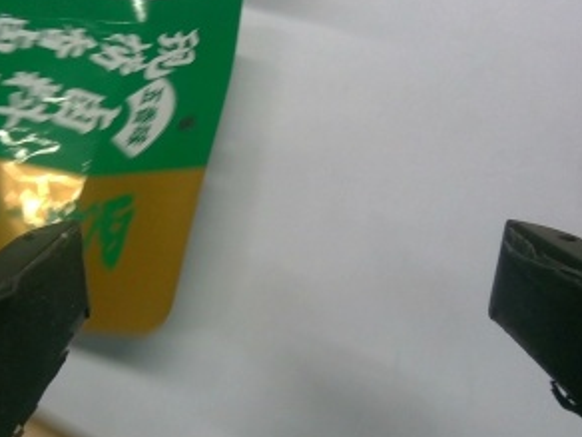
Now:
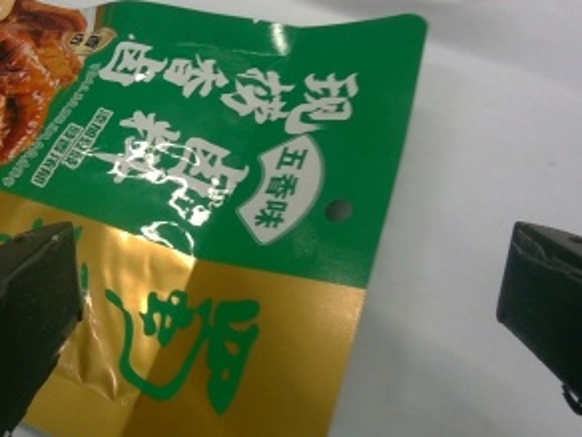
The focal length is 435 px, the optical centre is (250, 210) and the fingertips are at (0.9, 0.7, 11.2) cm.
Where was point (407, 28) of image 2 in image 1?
out of view
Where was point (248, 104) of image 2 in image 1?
[114, 61]
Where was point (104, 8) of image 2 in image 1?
out of view
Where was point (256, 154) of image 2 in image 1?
[124, 97]
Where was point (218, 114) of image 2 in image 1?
[90, 70]
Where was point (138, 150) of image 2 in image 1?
[24, 102]
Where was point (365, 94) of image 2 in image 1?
[204, 43]
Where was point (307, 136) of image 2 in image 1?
[163, 78]
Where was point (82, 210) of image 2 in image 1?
out of view
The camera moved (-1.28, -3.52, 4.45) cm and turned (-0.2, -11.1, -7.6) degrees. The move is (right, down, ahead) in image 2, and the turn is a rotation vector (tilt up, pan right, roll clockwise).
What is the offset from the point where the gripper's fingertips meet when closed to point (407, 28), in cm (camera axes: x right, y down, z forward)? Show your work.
Same point in image 1: out of view, so can't triangulate
Estimated depth: about 15.3 cm
Right of the camera = (x - centre x) * depth / focal length = (407 - 250) * 15.3 / 435 = 5.5 cm
Down from the camera = (y - centre y) * depth / focal length = (28 - 210) * 15.3 / 435 = -6.4 cm
From the fingertips = (right, down, depth) - fingertips = (5.5, -6.4, 15.3) - (0.9, 0.7, 11.2) = (4.6, -7.1, 4.1) cm
If I closed now, would that point be between the fingertips? no
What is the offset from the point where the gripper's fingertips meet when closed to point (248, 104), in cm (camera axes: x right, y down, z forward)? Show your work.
Same point in image 1: (114, 61)
Lens distortion: small
With the camera's turn undone = (114, 61) rotated by (0.2, 11.1, 7.6) degrees = (222, 54)
Disparity in y = 54 - 104 = -50 px
Pixels from centre = 54 - 210 = -156 px
Depth = (focal length * move down - pixels from centre * move ahead) / disparity = (435 * (-3.52) - (-156) * 4.45) / (-50) = (-1531.2 - (-694.2)) / (-50) = -837 / (-50) = 16.7 cm
Right of the camera = (x - centre x) * depth / focal length = (248 - 250) * 16.7 / 435 = -0.1 cm
Down from the camera = (y - centre y) * depth / focal length = (104 - 210) * 16.7 / 435 = -4.1 cm
From the fingertips = (right, down, depth) - fingertips = (-0.1, -4.1, 16.7) - (0.9, 0.7, 11.2) = (-1.0, -4.8, 5.5) cm
If I closed now, would that point be between the fingertips? no
